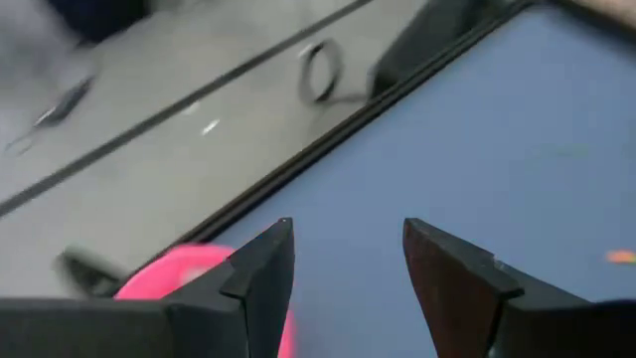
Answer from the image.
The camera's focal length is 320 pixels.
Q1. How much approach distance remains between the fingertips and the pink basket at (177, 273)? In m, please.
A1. Still 0.138 m.

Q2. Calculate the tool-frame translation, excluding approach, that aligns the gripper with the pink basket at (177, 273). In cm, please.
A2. Move 13.5 cm left and 11.5 cm down.

